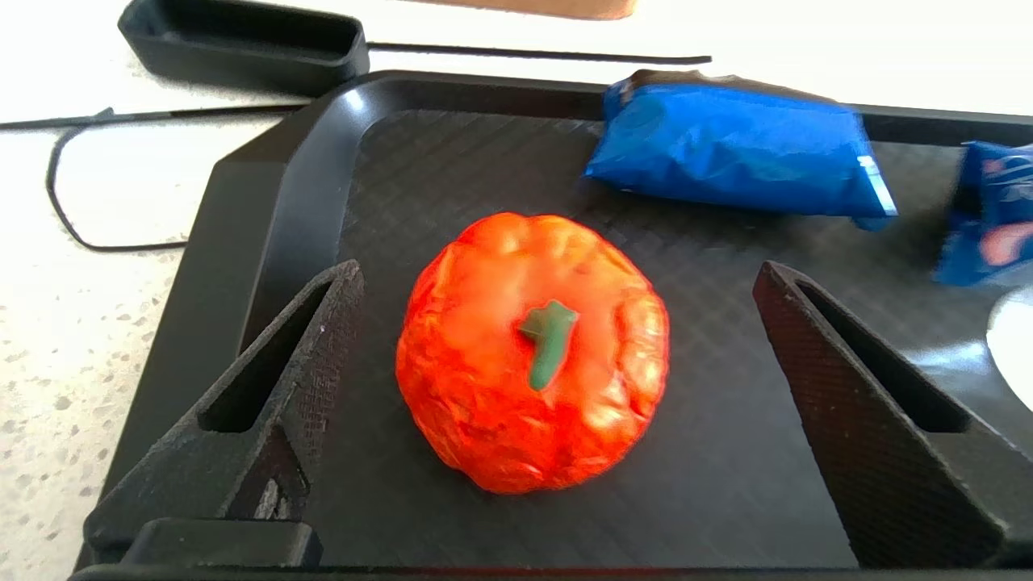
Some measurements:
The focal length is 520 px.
> Give me the range from the camera to the orange pepper @ (x=533, y=351).
A: 268 mm B: 129 mm
B
> I'm curious how wide the orange pepper @ (x=533, y=351) is.
A: 122 mm B: 74 mm C: 28 mm D: 45 mm
B
> What is the true 3D distance from the black tray @ (x=266, y=186) to the orange pepper @ (x=533, y=351)?
A: 121 mm B: 264 mm
A
